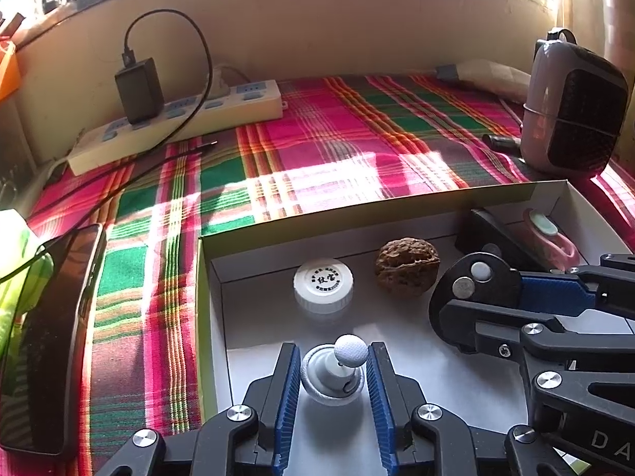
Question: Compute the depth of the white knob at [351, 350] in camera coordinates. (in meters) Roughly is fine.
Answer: Approx. 0.10m

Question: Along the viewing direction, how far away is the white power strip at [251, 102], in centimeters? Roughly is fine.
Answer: Approx. 28cm

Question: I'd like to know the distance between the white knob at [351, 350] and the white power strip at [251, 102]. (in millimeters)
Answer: Approx. 281mm

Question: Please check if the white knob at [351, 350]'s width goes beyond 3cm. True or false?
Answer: False

